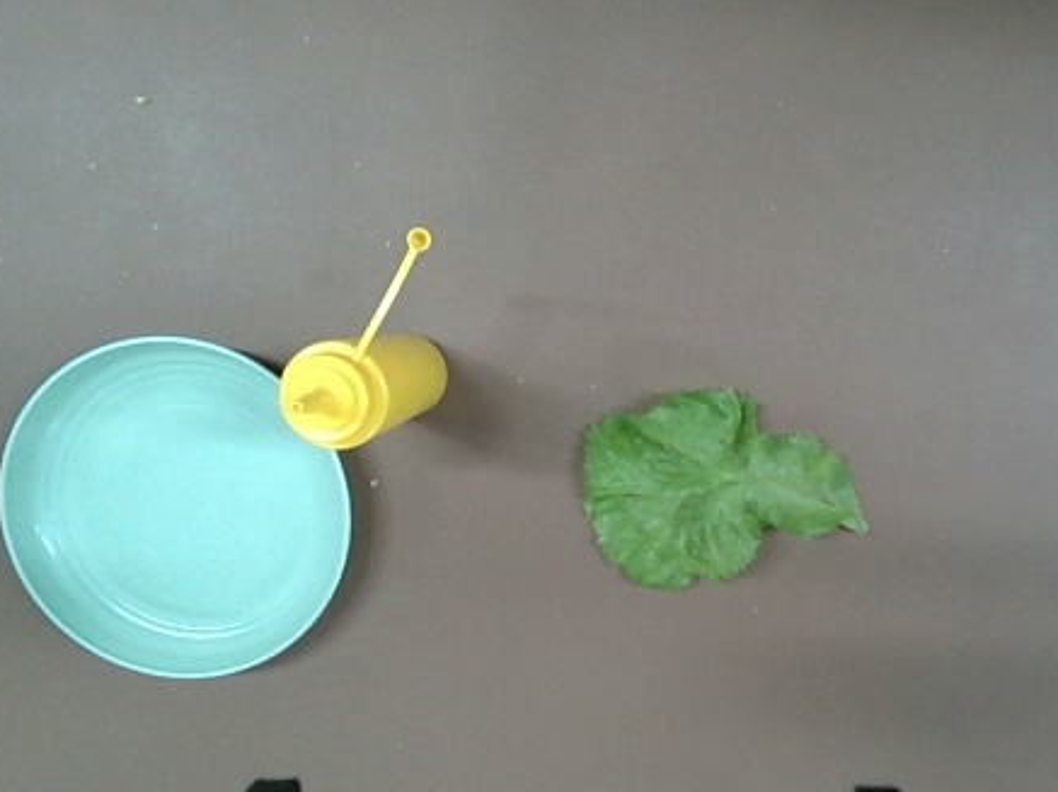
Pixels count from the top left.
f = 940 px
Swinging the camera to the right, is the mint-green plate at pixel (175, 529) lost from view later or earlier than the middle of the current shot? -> earlier
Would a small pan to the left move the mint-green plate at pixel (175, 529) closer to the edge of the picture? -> no
